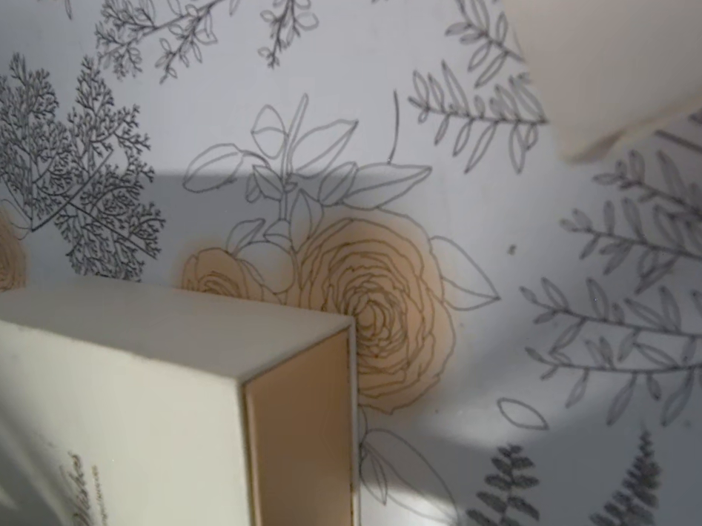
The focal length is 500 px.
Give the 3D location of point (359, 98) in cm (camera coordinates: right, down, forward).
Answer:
(0.2, -2.9, 9.7)

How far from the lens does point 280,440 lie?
8.7 centimetres

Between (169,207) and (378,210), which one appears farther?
(169,207)

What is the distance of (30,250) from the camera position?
0.539ft

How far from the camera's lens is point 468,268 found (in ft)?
0.30

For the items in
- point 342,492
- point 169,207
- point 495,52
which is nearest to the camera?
point 495,52

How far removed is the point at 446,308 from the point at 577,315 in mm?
23

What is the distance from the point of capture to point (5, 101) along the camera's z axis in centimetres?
15.7

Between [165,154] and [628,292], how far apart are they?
0.10 meters

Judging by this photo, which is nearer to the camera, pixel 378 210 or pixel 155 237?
pixel 378 210

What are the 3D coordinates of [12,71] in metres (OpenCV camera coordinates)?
(-0.098, -0.052, 0.153)

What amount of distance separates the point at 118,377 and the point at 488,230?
7.3 centimetres

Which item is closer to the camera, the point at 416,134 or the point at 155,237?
the point at 416,134

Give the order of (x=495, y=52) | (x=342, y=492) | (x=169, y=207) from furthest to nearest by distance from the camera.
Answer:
(x=169, y=207) → (x=342, y=492) → (x=495, y=52)

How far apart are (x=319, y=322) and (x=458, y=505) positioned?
0.148 ft

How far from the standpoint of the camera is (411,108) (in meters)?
0.09

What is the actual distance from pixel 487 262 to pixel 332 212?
1.31 inches

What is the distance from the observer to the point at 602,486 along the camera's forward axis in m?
0.08

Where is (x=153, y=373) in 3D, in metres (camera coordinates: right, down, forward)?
(-0.035, 0.019, 0.089)

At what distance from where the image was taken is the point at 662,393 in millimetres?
77

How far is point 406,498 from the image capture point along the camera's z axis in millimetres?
105

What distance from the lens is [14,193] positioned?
0.16 metres
